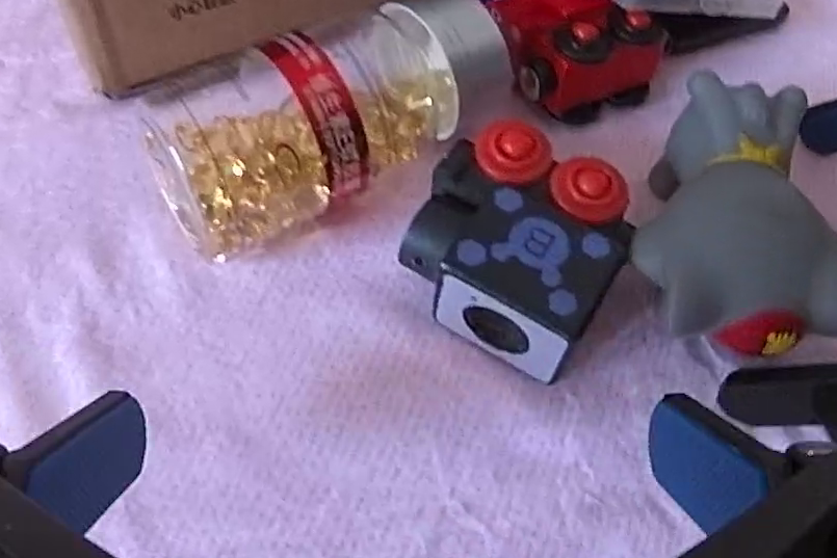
Prompt: Which vertical direction in the frame gets the red toy train over to the black cube toy at (519, 237)?
a. up
b. down
Response: b

Prompt: How should the red toy train at (582, 54) be displaced, using the camera's left/right, up/down and forward/back directions, so that it sits where the grey elephant toy at (750, 265) is?
a. 2.6 centimetres left, 5.7 centimetres up and 5.4 centimetres back
b. 2.6 centimetres right, 5.7 centimetres up and 5.4 centimetres back
c. 2.6 centimetres left, 5.7 centimetres down and 5.4 centimetres back
d. 2.6 centimetres right, 5.7 centimetres down and 5.4 centimetres back
Response: d

Prompt: in this photo, which way does the grey elephant toy at (750, 265) have to slide to end up at the black cube toy at (519, 237): right or left?
a. left
b. right
Response: a

Prompt: Does the black cube toy at (519, 237) exceed the width that fits between gripper fingers opened to 10 centimetres?
a. No
b. Yes
Response: a

